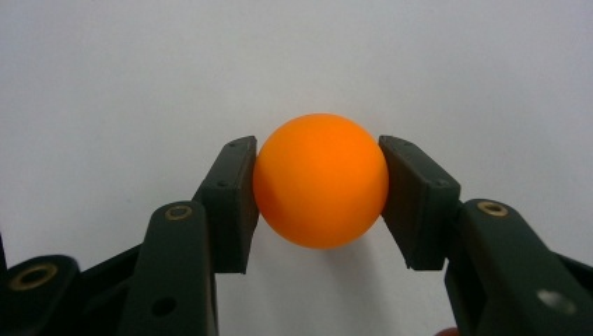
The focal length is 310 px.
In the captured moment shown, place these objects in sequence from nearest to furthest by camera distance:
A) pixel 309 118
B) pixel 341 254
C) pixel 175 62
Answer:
pixel 309 118, pixel 341 254, pixel 175 62

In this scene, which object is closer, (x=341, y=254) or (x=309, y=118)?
(x=309, y=118)

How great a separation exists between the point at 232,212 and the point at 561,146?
0.515 ft

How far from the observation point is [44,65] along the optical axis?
0.507ft

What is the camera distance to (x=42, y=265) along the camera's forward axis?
0.193 feet

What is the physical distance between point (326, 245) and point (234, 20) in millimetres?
128

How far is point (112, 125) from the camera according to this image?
14.6 centimetres

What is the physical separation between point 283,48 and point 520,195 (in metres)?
0.133

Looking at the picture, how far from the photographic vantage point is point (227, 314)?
127 millimetres

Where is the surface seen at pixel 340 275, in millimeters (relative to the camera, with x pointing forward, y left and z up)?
(130, -19, -46)

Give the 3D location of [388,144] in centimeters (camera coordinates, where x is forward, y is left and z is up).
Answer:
(10.1, -3.1, 0.8)

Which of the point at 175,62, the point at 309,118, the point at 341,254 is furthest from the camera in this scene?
the point at 175,62

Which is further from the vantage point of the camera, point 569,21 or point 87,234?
point 569,21

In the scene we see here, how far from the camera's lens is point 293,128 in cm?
9.6

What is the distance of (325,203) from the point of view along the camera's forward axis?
8.6 cm

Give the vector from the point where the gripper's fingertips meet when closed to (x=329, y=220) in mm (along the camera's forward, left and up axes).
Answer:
(-25, -1, -9)

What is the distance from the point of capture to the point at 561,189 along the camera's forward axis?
138 mm

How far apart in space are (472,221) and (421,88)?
3.90 inches

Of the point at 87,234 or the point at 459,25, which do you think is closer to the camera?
the point at 87,234

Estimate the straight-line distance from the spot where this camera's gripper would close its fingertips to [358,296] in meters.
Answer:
0.053

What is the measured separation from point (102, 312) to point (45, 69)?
150 millimetres

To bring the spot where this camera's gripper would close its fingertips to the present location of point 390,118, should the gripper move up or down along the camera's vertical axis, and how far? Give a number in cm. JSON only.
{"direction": "up", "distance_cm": 3.0}

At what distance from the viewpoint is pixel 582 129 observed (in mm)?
144

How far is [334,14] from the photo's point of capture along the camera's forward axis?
15.9 centimetres

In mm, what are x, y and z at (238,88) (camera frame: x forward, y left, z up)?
(150, 28, 39)

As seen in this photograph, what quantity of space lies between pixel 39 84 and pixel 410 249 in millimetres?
186

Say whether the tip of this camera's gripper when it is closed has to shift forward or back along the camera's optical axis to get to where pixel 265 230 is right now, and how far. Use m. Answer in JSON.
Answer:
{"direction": "forward", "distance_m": 0.022}
